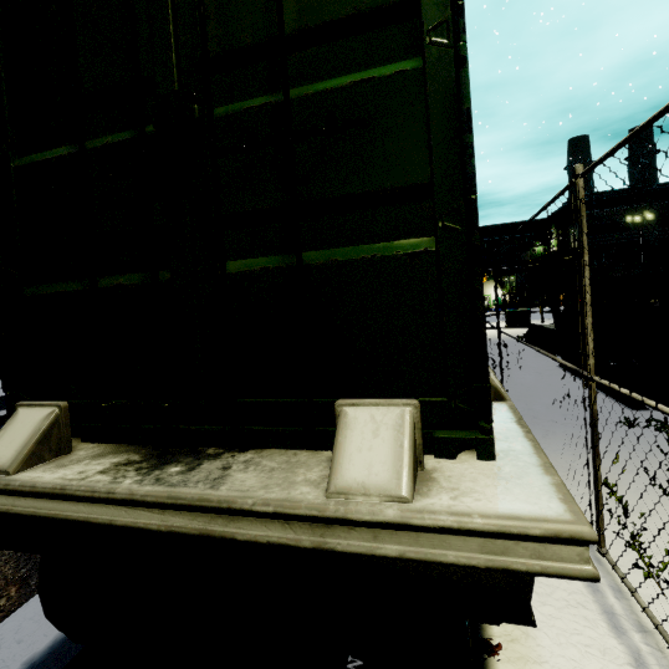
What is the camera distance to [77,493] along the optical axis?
1.52 meters

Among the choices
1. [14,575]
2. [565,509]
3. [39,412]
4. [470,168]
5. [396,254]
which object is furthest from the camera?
[14,575]

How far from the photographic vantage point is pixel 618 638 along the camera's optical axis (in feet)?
8.19

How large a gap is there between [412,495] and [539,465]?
524 millimetres

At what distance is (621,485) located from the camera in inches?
180

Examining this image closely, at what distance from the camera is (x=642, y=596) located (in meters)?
2.95

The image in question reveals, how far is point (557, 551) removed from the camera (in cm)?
109

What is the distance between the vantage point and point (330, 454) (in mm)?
1695

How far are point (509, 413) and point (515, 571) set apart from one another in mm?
1092

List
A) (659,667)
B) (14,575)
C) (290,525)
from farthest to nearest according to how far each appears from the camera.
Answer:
(14,575) > (659,667) > (290,525)

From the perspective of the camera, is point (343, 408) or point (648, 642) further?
point (648, 642)

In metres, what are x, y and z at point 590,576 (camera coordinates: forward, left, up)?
(1.06, -0.65, -0.62)

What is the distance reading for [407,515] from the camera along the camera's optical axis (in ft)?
3.89

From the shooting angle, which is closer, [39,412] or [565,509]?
[565,509]

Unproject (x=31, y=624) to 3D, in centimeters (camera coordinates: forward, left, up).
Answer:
(287, 215, -206)

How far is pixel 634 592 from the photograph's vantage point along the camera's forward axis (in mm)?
2782

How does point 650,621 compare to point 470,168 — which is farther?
point 650,621

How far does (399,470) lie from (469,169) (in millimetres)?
1087

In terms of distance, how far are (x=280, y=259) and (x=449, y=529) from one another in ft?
3.99

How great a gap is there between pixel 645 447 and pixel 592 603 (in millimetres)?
3796

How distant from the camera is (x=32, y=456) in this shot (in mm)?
1793

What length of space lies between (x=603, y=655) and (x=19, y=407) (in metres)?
3.45

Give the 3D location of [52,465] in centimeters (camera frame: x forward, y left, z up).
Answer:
(180, 127, -59)
